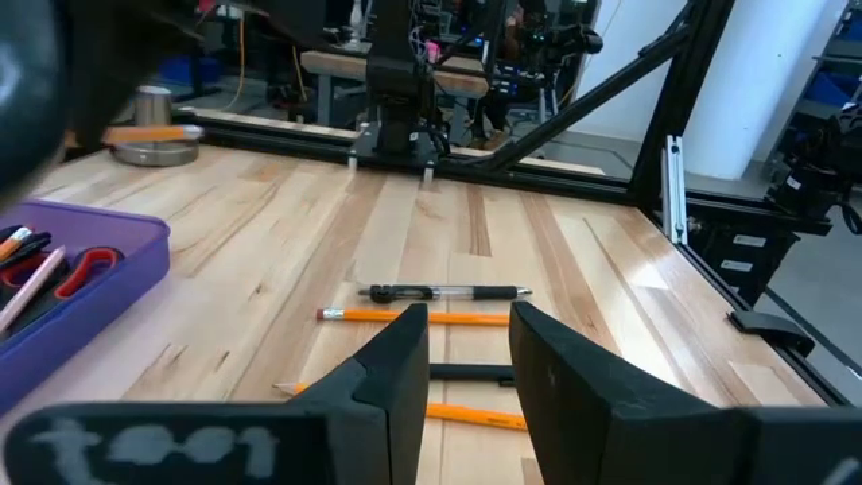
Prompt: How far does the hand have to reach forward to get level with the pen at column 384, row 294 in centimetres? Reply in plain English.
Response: Along where the gripper points, the separation between its tips and the pen at column 384, row 294 is 21.1 cm.

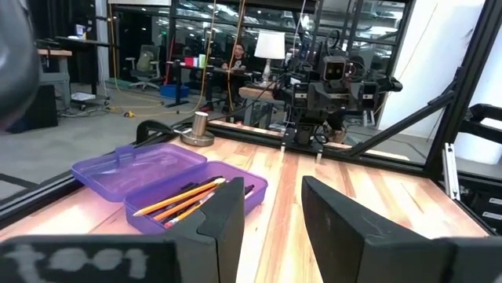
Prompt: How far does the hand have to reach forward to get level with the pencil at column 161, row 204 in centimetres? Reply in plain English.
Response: Along where the gripper points, the separation between its tips and the pencil at column 161, row 204 is 19.7 cm.

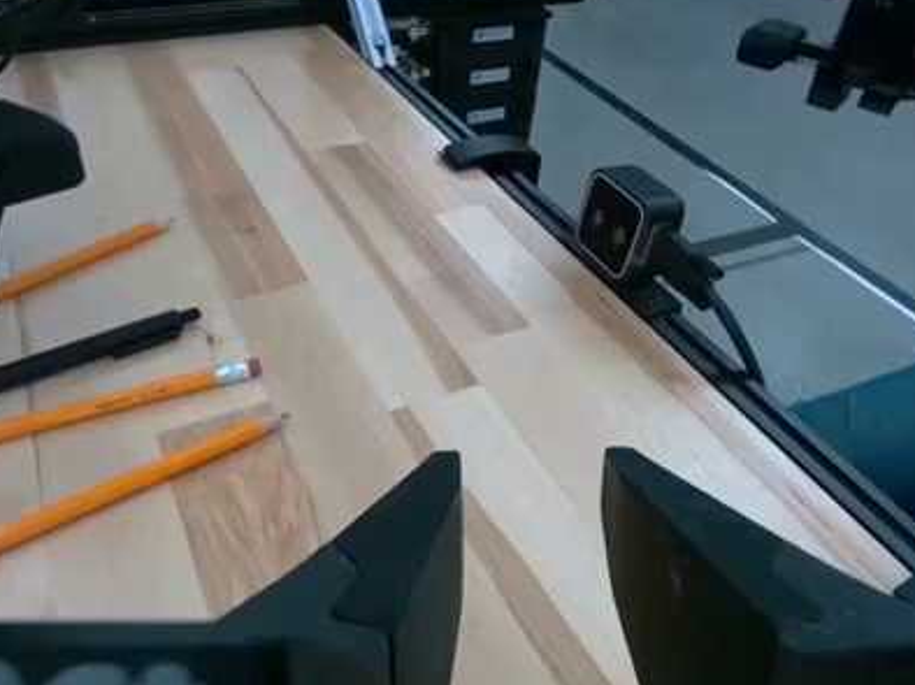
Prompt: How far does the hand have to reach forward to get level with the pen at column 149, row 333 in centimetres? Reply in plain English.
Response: Along where the gripper points, the separation between its tips and the pen at column 149, row 333 is 22.2 cm.

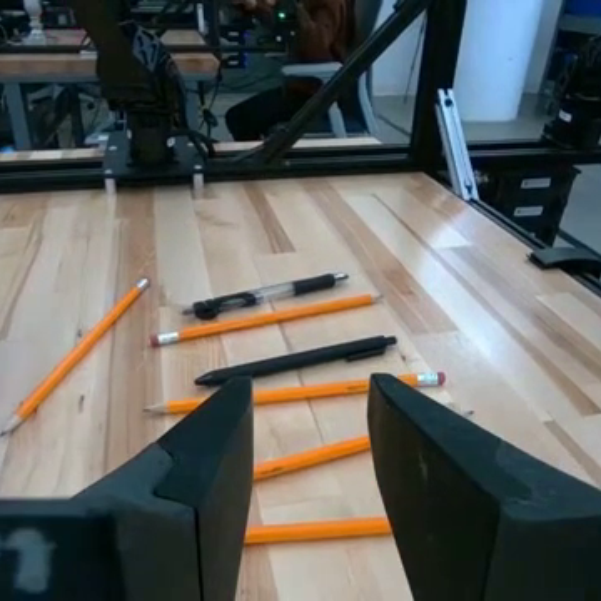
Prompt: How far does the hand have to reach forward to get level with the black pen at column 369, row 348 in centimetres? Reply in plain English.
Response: Along where the gripper points, the separation between its tips and the black pen at column 369, row 348 is 25.1 cm.

